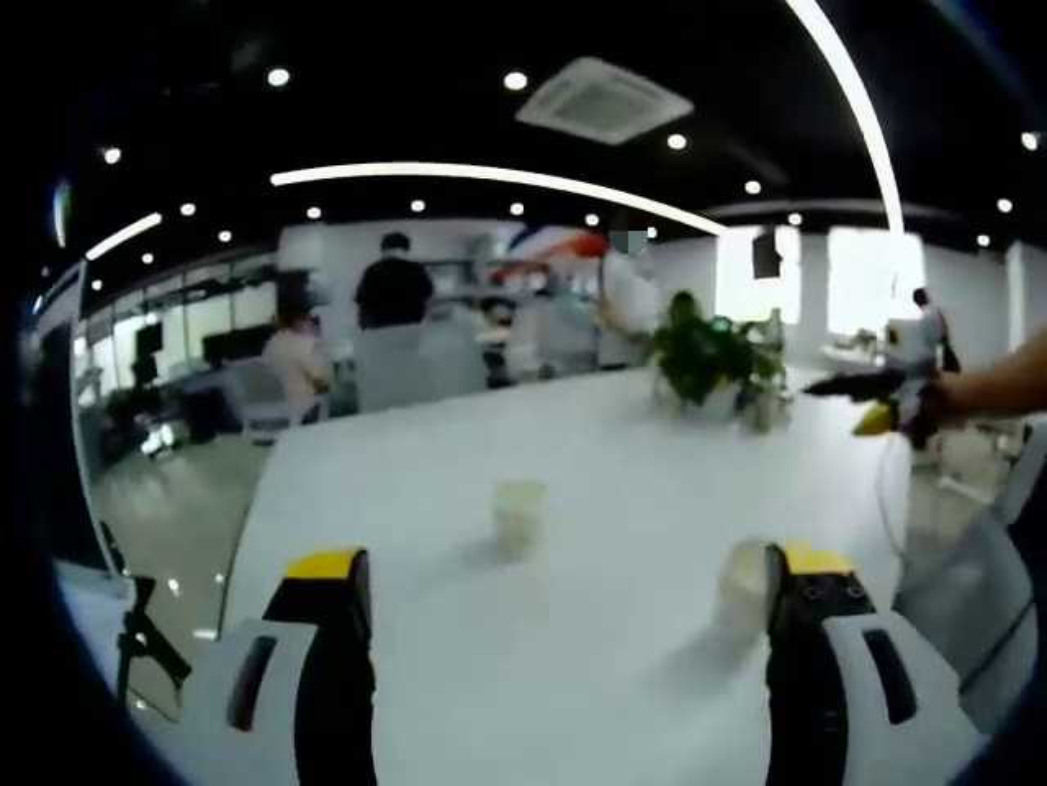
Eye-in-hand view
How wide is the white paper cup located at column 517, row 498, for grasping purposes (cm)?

Roughly 5.5 cm.

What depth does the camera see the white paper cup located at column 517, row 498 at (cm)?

Depth: 39.5 cm.

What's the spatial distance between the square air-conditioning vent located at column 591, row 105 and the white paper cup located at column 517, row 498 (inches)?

Approximately 99.0 in.

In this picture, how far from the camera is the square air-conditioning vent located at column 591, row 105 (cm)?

That's 171.4 cm.

